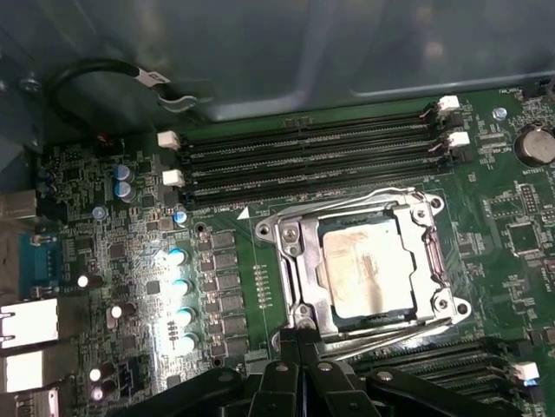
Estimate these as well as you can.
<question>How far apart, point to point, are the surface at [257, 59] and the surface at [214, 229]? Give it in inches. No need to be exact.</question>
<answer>Close to 3 in.</answer>
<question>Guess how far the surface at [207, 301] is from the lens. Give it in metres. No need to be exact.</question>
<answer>The depth is 0.17 m.</answer>
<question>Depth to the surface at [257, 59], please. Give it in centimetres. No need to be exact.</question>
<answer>Its depth is about 15 cm.</answer>
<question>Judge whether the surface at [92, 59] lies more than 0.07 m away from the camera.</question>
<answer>Yes.</answer>
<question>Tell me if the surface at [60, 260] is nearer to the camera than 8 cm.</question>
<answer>No.</answer>
